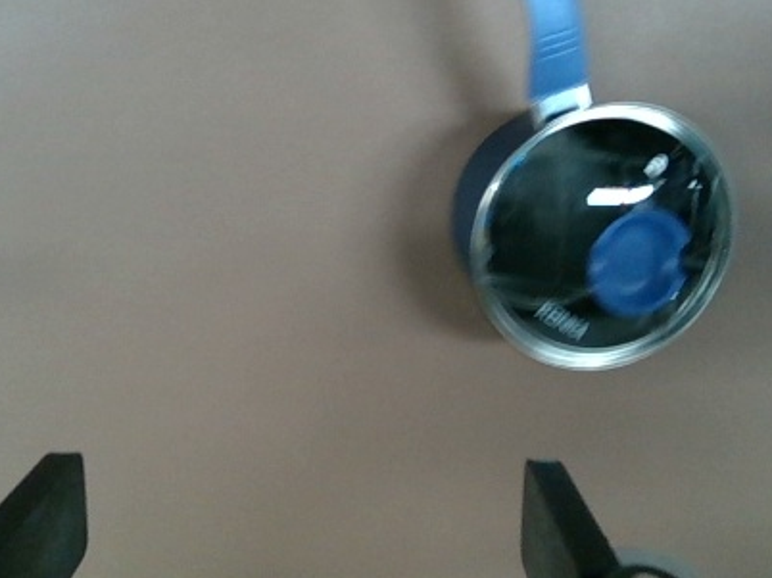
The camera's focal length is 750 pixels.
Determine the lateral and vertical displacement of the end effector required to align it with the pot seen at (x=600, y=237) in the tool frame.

Pointing the fingers straight at the pot seen at (x=600, y=237) calls for a shift of 0.152m to the right and 0.029m up.

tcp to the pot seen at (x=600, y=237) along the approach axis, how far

The forward offset of the pot seen at (x=600, y=237) from the gripper's fingertips along the gripper's axis is 0.265m.

